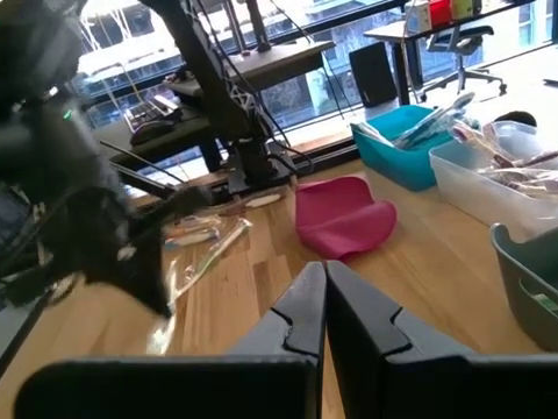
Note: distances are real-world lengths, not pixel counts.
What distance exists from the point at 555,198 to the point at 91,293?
58.1cm

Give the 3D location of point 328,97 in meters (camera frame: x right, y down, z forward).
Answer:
(0.475, -1.068, 3.572)

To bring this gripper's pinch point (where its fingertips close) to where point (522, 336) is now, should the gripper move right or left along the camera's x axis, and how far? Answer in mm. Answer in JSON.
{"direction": "right", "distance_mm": 181}

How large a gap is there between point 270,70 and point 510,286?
0.961 metres

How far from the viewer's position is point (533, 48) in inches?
136.94

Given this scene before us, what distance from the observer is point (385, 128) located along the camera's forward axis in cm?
66.1

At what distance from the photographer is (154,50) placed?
325.2 cm

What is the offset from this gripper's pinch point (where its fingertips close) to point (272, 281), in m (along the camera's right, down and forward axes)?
(-0.022, 0.067, 0.345)

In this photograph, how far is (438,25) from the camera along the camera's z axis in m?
2.000

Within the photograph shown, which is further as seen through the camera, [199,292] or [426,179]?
[426,179]

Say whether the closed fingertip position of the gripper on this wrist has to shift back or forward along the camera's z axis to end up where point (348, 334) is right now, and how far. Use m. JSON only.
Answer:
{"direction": "back", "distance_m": 0.031}

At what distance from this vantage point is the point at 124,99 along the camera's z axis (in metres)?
3.405

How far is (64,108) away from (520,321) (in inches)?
15.92

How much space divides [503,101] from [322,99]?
1535 mm

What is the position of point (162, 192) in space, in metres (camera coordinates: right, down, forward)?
(-0.201, -0.029, 0.659)

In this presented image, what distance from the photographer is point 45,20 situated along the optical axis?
0.941ft

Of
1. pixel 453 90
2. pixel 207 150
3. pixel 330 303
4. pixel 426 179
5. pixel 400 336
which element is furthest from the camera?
pixel 453 90

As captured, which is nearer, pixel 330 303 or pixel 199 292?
pixel 330 303

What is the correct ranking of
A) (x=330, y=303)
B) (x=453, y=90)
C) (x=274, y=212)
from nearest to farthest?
1. (x=330, y=303)
2. (x=274, y=212)
3. (x=453, y=90)

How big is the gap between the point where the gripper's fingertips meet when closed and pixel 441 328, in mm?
265

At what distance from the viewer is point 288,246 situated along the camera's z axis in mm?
508

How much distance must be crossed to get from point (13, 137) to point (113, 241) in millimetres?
100

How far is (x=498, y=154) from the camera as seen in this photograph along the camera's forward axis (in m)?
0.434

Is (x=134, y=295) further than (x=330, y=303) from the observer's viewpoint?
Yes

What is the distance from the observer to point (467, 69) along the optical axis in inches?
131.87

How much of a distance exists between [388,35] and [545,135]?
6.717ft

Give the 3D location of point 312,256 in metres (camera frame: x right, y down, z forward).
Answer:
(0.042, 0.059, 0.471)
